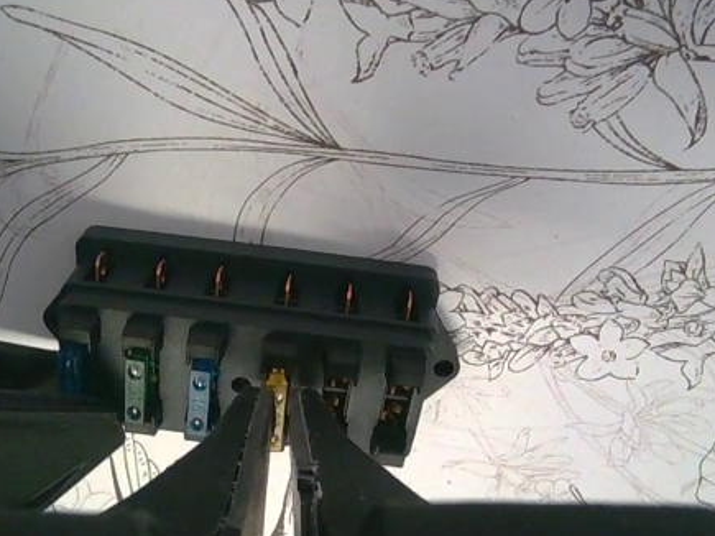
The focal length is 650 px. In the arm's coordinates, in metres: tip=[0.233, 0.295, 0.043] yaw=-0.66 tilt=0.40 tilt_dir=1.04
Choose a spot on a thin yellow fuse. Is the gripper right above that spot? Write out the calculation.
Thin yellow fuse: pixel (278, 378)
Where the gripper would land: (266, 394)
Error right in the picture ~ 0.003 m
Error up in the picture ~ 0.003 m
Picture right, in the arm's axes = (cos(yaw), sin(yaw)) = (cos(-0.66), sin(-0.66)) = (0.790, -0.613)
Picture up, in the arm's axes = (-sin(yaw), cos(yaw)) = (0.613, 0.790)
Move = error right * picture right + error up * picture up = 0.003 * (0.790, -0.613) + 0.003 * (0.613, 0.790) = (0.004, 0.001) m
Target = tip + move = (0.233, 0.295) + (0.004, 0.001) = (0.237, 0.296) m
Distance to move = sqrt(0.004**2 + 0.001**2) = 0.004 m
Lined up (within 0.02 m)? 0.004 < 0.02, so yes
